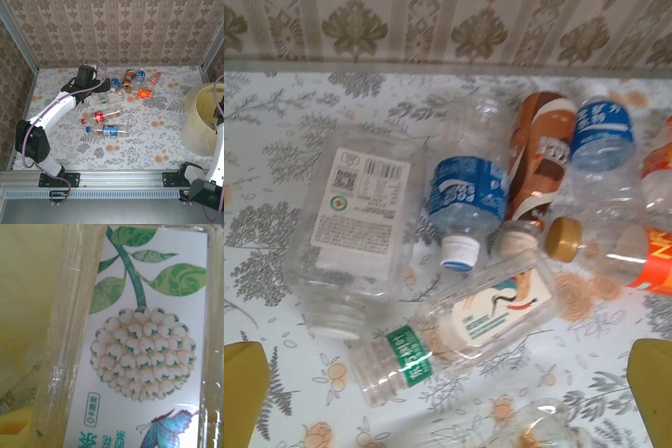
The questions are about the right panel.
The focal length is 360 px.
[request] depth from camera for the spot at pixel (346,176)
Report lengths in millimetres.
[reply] Approximately 283 millimetres
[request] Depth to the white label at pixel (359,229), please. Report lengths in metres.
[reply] Approximately 0.269 metres
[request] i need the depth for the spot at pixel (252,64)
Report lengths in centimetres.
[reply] Approximately 37.6 centimetres
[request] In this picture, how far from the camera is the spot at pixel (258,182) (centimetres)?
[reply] Approximately 32.0 centimetres
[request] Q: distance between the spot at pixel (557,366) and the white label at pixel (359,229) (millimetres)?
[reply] Approximately 203 millimetres
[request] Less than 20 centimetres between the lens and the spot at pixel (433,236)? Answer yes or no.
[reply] No
